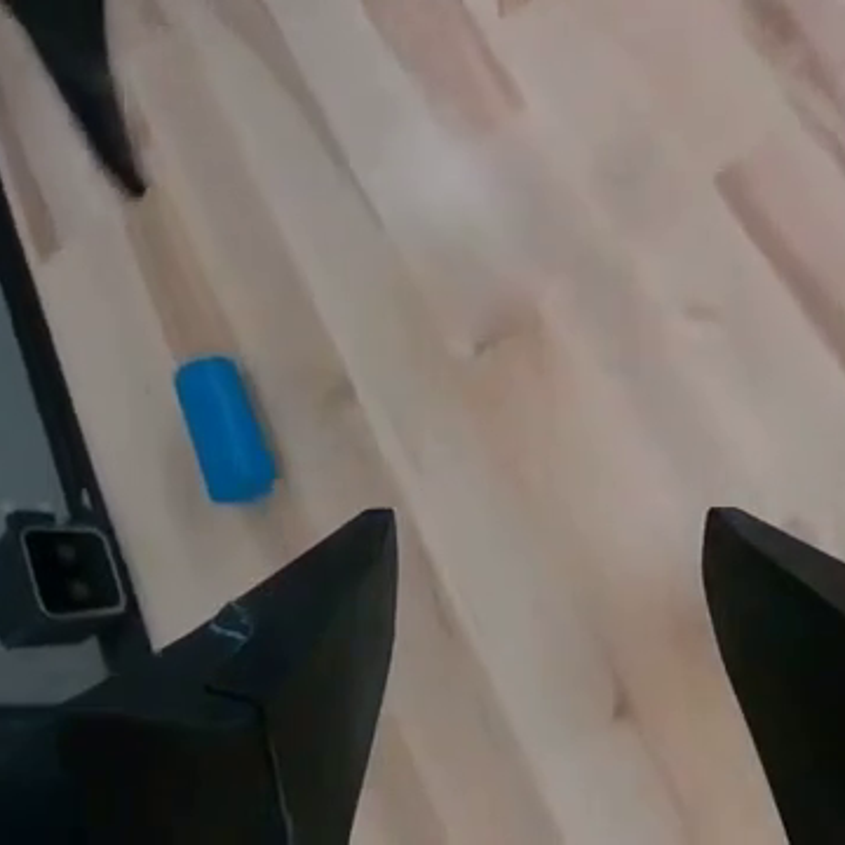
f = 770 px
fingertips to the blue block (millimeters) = 248
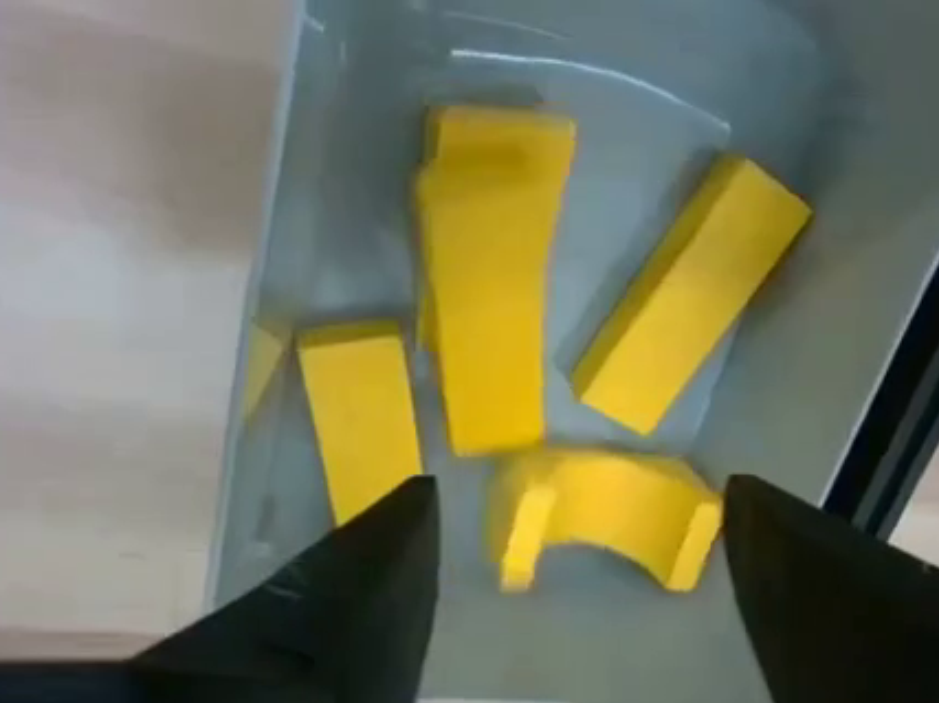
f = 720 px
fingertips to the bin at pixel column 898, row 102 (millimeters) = 130
